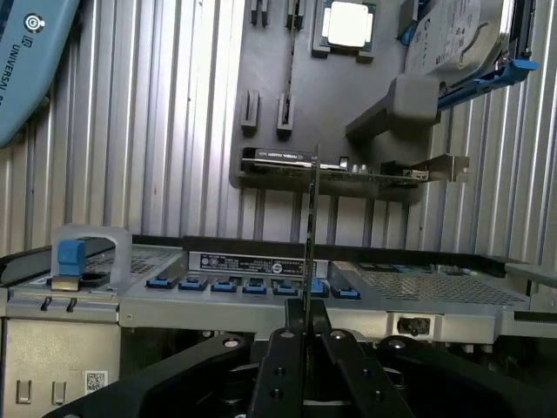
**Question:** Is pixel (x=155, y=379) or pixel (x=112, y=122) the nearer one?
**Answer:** pixel (x=155, y=379)

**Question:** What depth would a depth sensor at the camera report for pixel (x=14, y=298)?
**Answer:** 19.4 centimeters

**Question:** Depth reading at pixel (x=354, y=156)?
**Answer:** 36.0 centimeters

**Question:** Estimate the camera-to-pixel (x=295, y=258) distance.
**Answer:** 35.4 centimeters

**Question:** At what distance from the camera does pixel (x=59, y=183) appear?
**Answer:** 35.3 centimeters

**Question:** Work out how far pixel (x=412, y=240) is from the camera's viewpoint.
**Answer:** 37.8 centimeters

